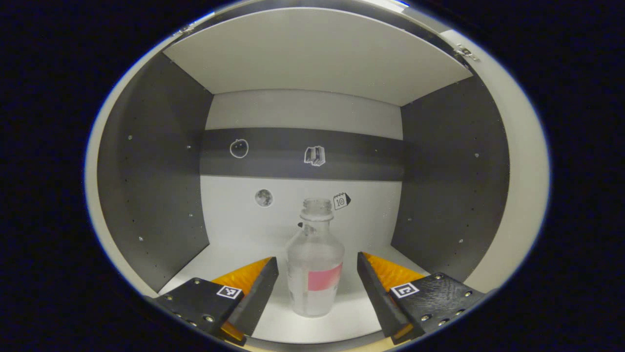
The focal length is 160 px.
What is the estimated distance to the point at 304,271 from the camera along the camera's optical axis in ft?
0.411

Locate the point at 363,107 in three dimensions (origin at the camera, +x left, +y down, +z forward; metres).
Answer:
(-0.124, -0.199, 0.338)

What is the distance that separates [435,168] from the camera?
0.833 ft

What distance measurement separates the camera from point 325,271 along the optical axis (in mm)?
124

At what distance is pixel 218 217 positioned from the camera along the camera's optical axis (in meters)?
0.320

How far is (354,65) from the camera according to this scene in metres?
0.214

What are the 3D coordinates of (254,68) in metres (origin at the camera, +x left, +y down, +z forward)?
(0.121, -0.253, 0.227)

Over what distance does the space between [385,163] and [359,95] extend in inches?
8.06

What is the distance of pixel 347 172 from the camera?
1.124ft

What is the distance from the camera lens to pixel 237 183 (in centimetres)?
31.8

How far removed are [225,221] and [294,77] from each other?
1.335 feet

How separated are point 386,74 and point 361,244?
460mm

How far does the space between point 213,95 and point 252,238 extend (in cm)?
43.3

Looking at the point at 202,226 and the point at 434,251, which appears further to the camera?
the point at 202,226

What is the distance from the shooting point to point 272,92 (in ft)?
1.018
